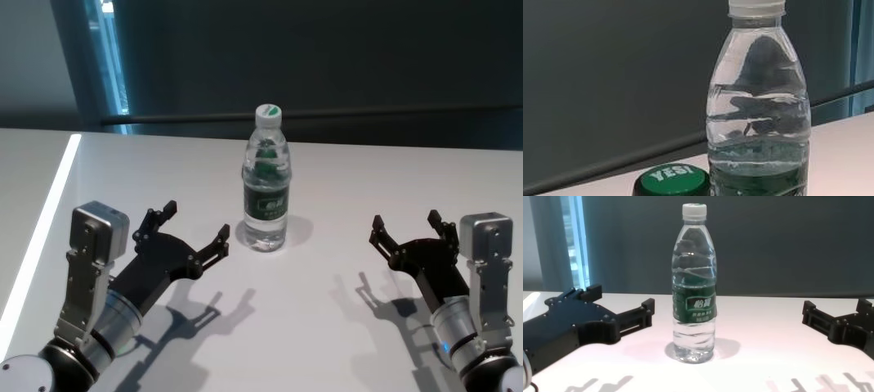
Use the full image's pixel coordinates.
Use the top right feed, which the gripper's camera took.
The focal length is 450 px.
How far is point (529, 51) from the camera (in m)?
0.903
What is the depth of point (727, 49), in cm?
25.7
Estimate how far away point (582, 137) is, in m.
1.025
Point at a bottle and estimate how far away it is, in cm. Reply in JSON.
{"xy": [757, 158], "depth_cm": 25.6}
